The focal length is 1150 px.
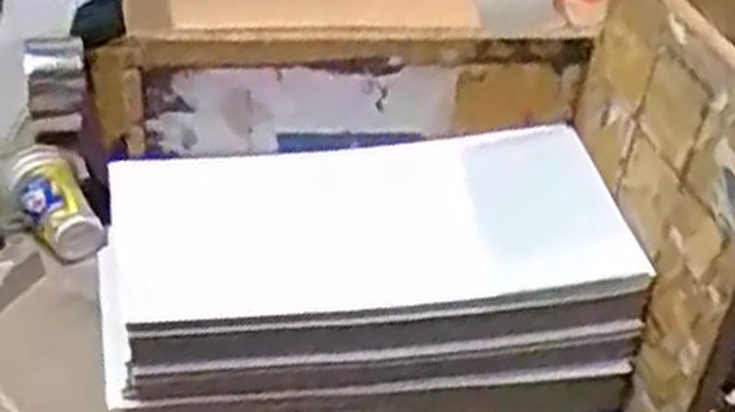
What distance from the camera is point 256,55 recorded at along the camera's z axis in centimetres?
84.2

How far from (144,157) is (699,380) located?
0.433 meters

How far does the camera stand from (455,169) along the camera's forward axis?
2.930 ft

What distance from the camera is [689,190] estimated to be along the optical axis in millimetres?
766

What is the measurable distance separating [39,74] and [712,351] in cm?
66.6

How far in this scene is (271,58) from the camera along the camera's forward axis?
0.848 meters

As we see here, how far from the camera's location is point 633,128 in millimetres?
846

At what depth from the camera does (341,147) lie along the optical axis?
2.954 ft

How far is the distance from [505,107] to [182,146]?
0.824 ft

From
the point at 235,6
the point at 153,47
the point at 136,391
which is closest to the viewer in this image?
the point at 136,391

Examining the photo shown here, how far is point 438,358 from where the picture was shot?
2.628ft

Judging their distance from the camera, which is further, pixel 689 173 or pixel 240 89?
pixel 240 89

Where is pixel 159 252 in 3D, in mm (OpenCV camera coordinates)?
(-164, 37, 907)

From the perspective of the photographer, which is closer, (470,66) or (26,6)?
(470,66)

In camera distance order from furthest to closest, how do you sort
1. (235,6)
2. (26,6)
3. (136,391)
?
(26,6), (235,6), (136,391)

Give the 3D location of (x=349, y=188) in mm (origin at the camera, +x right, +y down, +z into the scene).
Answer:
(-14, -13, 902)

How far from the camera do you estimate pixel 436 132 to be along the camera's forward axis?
90.0 cm

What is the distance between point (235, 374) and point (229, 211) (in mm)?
171

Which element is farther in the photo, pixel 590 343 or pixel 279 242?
pixel 279 242

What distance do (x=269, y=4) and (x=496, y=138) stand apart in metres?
0.307

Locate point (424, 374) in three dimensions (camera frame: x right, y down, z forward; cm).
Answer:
(4.0, 11.8, 80.4)

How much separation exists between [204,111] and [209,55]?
0.185ft

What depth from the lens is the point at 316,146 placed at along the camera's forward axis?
90.1 cm
